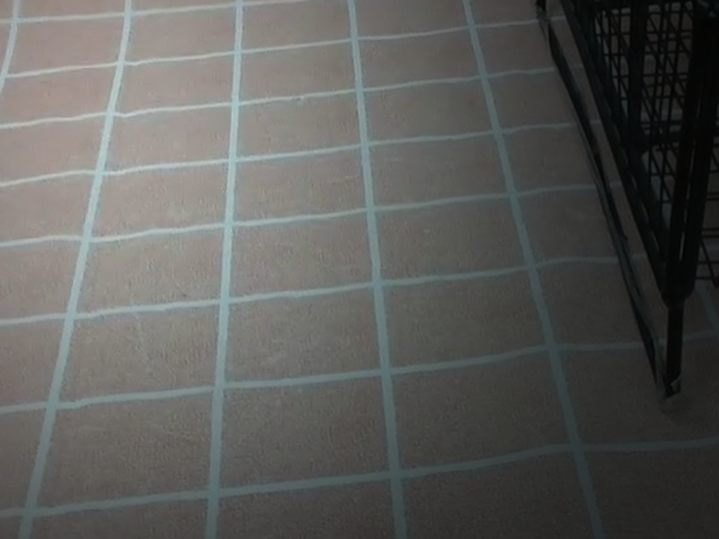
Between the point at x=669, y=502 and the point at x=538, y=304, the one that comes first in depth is the point at x=669, y=502.
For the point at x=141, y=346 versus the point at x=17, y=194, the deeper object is the point at x=17, y=194.
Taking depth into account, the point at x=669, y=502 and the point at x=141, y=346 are 159 millimetres apart.
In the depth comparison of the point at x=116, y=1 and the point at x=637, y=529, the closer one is the point at x=637, y=529.
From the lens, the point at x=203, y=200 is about 415 millimetres away.
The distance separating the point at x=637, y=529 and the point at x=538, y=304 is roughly 88 millimetres.
